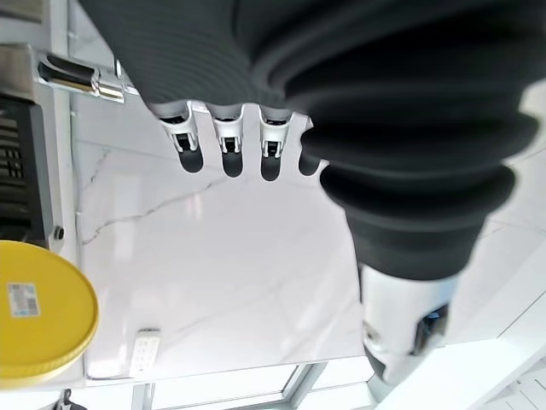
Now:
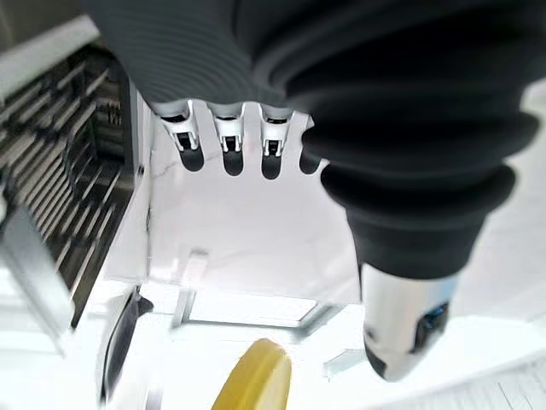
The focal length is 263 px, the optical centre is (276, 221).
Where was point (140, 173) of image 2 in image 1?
[57, 237]
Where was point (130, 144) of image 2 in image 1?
[38, 200]
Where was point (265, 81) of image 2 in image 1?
on the gripper
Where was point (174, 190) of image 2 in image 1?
[109, 258]
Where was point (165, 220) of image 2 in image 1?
[101, 297]
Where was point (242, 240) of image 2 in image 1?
[200, 305]
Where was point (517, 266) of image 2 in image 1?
[481, 279]
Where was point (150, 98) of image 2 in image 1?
on the gripper
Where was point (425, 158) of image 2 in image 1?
on the gripper
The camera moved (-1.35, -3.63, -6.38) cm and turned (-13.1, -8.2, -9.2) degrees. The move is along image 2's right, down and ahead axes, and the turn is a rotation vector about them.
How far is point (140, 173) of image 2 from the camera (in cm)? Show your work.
Same point in image 1: (57, 237)
Lens distortion: small
Without the rotation = (57, 237) rotated by (13.1, 8.2, 9.2) degrees = (115, 148)
Disparity in x = 115 − 140 = -25 px
Pixels from centre = 115 − 276 = -161 px
Depth = (focal length × move right − pixels from centre × move ahead) ÷ disparity = (263 × (-1.35) − (-161) × (-6.38)) ÷ (-25) = (-355.05 − 1027.18) ÷ (-25) = -1382.23 ÷ (-25) = 55.3 cm
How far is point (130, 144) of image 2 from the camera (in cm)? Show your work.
Same point in image 1: (38, 200)
Lens distortion: small
Without the rotation = (38, 200) rotated by (13.1, 8.2, 9.2) degrees = (98, 109)
Disparity in y = 109 − 144 = -35 px
Pixels from centre = 109 − 221 = -112 px
Depth = (focal length × move down − pixels from centre × move ahead) ÷ disparity = (263 × (-3.63) − (-112) × (-6.38)) ÷ (-35) = (-954.69 − 714.56) ÷ (-35) = -1669.25 ÷ (-35) = 47.7 cm
